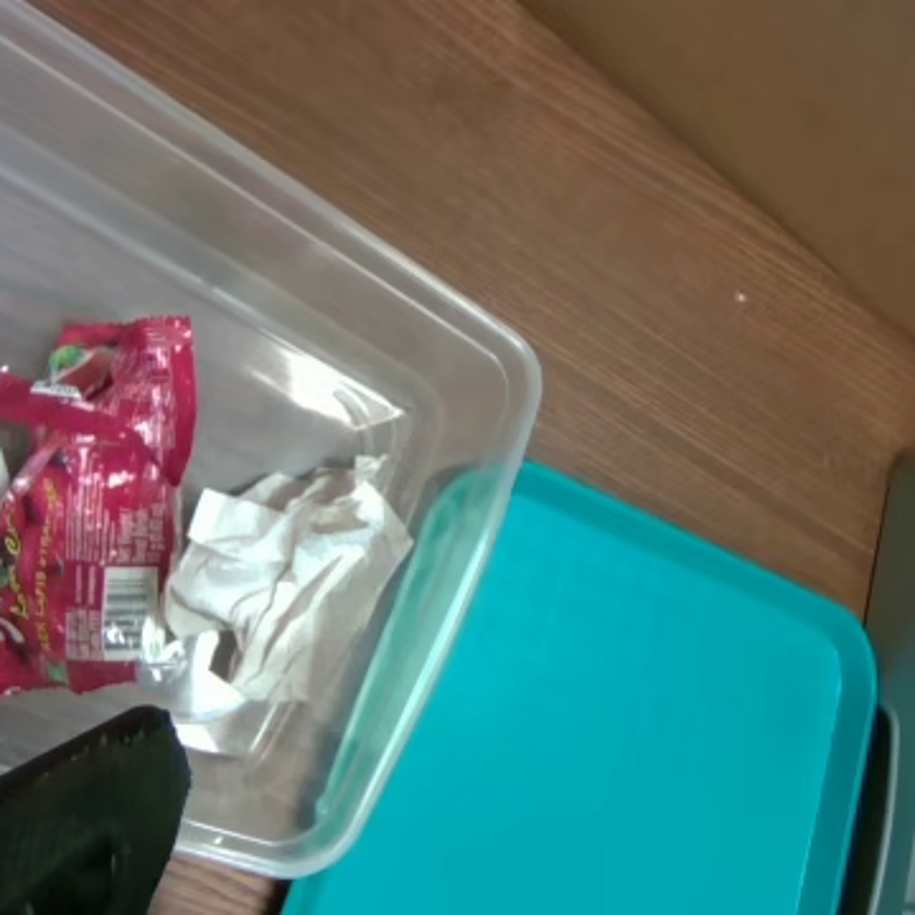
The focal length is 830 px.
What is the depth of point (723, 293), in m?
0.488
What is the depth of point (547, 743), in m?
0.393
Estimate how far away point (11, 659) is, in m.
0.249
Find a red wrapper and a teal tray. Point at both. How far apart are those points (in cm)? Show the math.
Red wrapper: at (82, 537), depth ≈ 28.6 cm
Teal tray: at (623, 779), depth ≈ 41.1 cm
Gap in the image plane ≈ 23.6 cm
Depth gap = 41.1 - 28.6 = 12.5 cm
Straight-line distance = sqrt(gap in the image plane^2 + depth gap^2) = sqrt(23.6^2 + 12.5^2) = 26.7 cm
